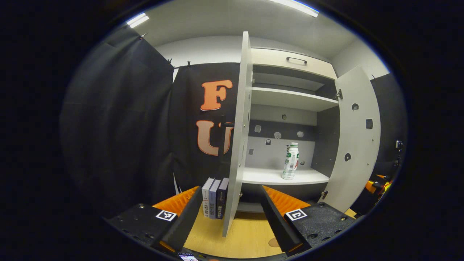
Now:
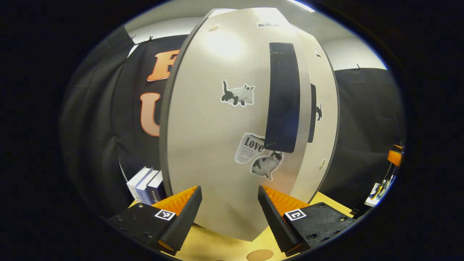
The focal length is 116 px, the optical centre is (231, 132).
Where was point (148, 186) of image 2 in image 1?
[218, 189]
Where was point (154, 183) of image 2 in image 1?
[223, 187]
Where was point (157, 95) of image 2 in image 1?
[211, 123]
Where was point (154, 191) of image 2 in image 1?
[222, 193]
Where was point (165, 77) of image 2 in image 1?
[216, 108]
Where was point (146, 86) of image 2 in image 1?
[201, 114]
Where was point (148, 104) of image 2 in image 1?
[204, 129]
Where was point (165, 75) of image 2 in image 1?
[216, 106]
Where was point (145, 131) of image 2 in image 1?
[201, 150]
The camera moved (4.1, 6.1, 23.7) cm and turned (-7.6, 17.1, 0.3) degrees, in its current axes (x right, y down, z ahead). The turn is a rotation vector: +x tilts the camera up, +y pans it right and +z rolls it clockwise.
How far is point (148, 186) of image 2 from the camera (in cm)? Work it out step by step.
Match in image 1: (218, 189)
Lens distortion: too large to triangulate
Estimated depth ≈ 23.0 cm
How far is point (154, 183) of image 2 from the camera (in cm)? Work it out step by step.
Match in image 1: (223, 187)
Lens distortion: too large to triangulate
Estimated depth ≈ 25.4 cm
